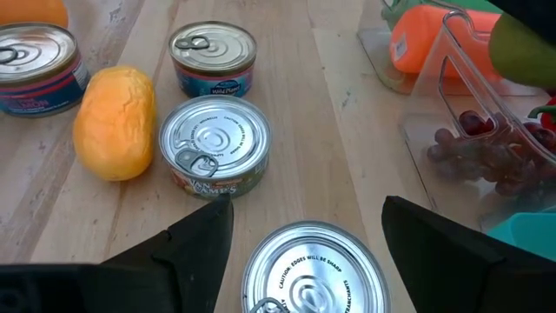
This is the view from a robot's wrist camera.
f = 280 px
Question: Determine the axial distance between the fingertips and the pull-tab lid @ (213, 46). Roughly is fine. Don't use digits.
Answer: eight inches

Question: For a student exercise: find the displacement, in the gripper frame, from the fingertips to the orange-yellow mango-like fruit @ (115, 123). Roughly is fine. Don't use digits.
Answer: left: five inches, up: zero inches, forward: four inches

Question: how far ahead along the gripper direction is the tuna can @ (45, 76)
Roughly is fine. Don't use digits.
Answer: six inches

Question: left/right + up/down from the gripper's centerline to the pull-tab lid @ (213, 46)
Roughly is fine. Don't use digits.
Answer: left: three inches, up: two inches

Question: how about the tuna can @ (45, 76), up or down from the tool axis in the gripper cam?
Answer: up

Question: Looking at the image, how far left or right of the fingertips is the tuna can @ (45, 76)? Roughly is fine. Don't use digits.
Answer: left: eight inches

